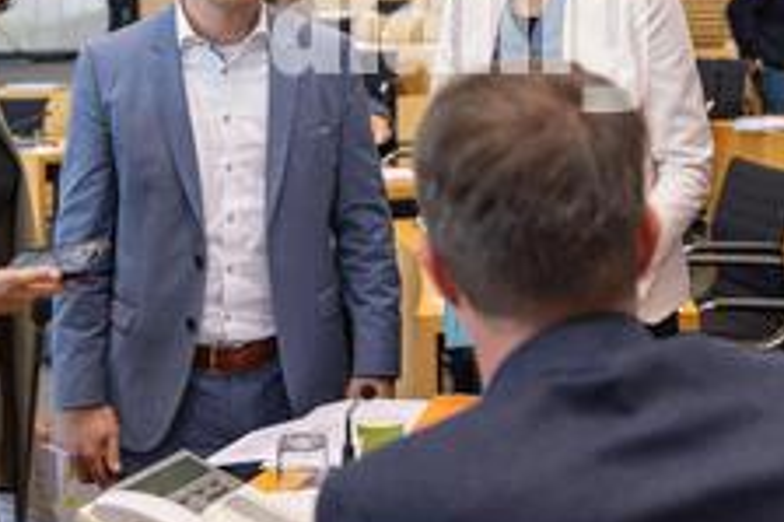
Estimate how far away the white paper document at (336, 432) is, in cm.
233.0
